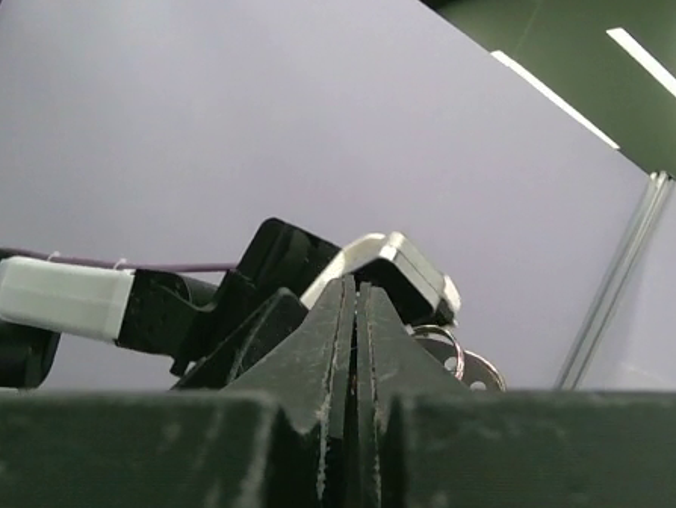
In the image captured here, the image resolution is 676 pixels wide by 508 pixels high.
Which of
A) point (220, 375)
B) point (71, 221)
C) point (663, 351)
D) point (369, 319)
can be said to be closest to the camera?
point (369, 319)

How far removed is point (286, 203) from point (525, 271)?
16.03 inches

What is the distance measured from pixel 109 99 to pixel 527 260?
2.134 ft

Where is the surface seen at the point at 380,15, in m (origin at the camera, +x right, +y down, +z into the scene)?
(0.058, -0.327, 0.794)

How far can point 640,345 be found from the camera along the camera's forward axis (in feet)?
3.05

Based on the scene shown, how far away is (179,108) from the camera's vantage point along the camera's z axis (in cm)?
73.8

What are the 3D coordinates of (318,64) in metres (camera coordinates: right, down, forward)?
(-0.026, -0.253, 0.781)

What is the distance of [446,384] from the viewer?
8.3cm

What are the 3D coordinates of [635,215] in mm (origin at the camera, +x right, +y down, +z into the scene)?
(511, -66, 987)

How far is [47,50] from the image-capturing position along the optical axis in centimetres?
68.4

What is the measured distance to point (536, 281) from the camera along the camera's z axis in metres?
0.95

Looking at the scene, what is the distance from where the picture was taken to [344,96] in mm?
799

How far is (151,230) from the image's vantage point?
0.76 meters

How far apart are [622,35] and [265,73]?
2.27 meters

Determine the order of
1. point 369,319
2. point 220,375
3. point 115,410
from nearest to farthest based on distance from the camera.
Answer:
point 115,410 → point 369,319 → point 220,375

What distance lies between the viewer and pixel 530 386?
983 mm

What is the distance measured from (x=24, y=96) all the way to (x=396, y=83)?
0.47m

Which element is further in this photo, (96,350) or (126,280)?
(96,350)

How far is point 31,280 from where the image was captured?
1.620ft

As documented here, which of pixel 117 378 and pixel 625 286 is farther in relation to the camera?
pixel 625 286

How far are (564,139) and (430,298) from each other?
737mm

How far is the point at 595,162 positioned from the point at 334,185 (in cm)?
45.0

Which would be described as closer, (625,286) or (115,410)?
(115,410)
